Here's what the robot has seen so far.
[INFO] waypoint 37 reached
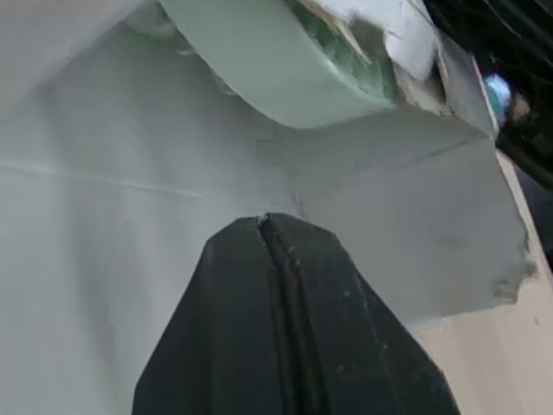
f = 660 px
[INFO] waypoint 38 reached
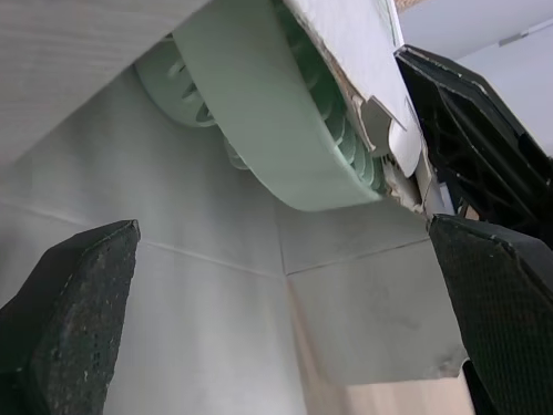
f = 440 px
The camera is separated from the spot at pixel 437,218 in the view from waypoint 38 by 10.0 cm.
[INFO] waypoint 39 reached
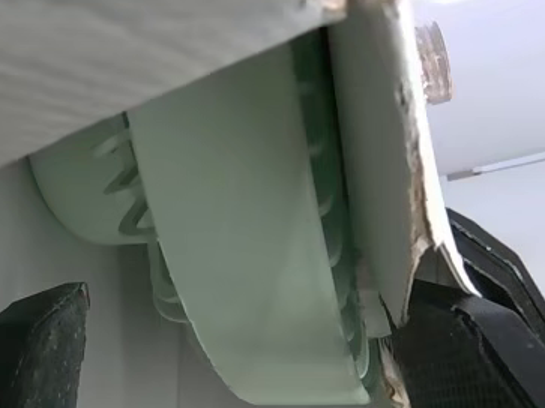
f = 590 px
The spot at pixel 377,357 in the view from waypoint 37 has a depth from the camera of 6.4 cm.
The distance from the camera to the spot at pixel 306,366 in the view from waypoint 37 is 6.3 cm.
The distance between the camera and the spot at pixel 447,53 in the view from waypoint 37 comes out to 18.6 cm.
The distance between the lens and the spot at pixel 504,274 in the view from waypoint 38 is 7.2 cm.
